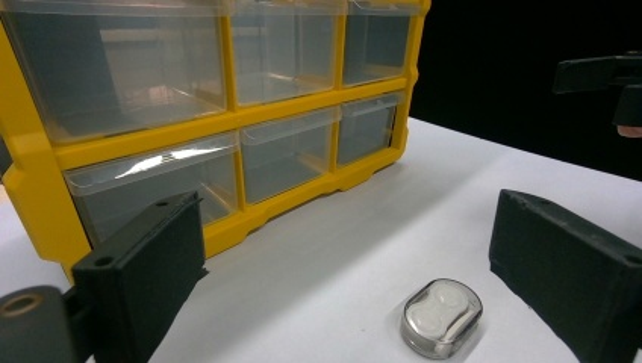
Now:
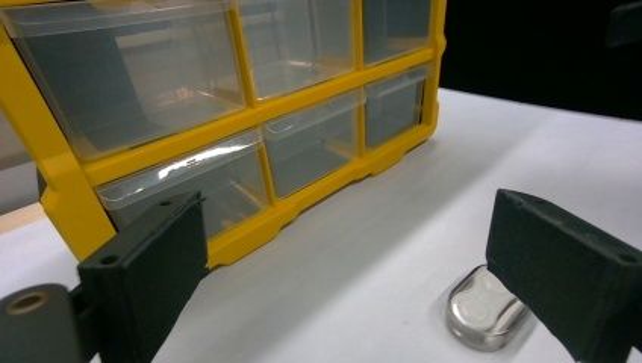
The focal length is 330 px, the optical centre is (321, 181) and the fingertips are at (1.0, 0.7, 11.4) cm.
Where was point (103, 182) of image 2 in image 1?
[73, 167]
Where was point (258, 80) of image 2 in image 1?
[240, 87]
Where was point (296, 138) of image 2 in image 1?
[270, 147]
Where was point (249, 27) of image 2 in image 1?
[237, 38]
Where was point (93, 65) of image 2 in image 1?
[75, 51]
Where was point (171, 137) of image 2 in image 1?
[149, 130]
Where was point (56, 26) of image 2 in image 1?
[45, 6]
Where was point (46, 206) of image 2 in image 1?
[8, 185]
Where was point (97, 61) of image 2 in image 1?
[80, 47]
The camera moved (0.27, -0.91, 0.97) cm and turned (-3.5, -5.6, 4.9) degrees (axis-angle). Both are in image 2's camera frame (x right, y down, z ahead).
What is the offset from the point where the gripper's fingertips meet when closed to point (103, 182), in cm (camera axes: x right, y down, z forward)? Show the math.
In image 1: (73, 167)
Lens distortion: small, but the shift is too small to rely on once the turn is undone
Estimated depth ≈ 19.5 cm
Right of the camera = (x − centre x) × depth / focal length = (103 − 321) × 19.5 / 330 = -12.9 cm
Down from the camera = (y − centre y) × depth / focal length = (182 − 181) × 19.5 / 330 = 0.1 cm
From the fingertips = (right, down, depth) − fingertips = (-12.9, 0.1, 19.5) − (1.0, 0.7, 11.4) = (-13.9, -0.6, 8.1) cm
Would closing now pinch that exact spot? no
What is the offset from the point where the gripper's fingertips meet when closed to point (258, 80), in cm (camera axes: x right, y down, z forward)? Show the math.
In image 1: (240, 87)
Lens distortion: small
Without the rotation = (240, 87) rotated by (3.5, 5.6, -4.9) degrees = (264, 73)
Parallax in y = 73 − 80 = -7 px, too small to triangulate
Estimated depth ≈ 25.3 cm
Right of the camera = (x − centre x) × depth / focal length = (258 − 321) × 25.3 / 330 = -4.8 cm
Down from the camera = (y − centre y) × depth / focal length = (80 − 181) × 25.3 / 330 = -7.7 cm
From the fingertips = (right, down, depth) − fingertips = (-4.8, -7.7, 25.3) − (1.0, 0.7, 11.4) = (-5.8, -8.4, 13.9) cm
Would closing now pinch that exact spot? no
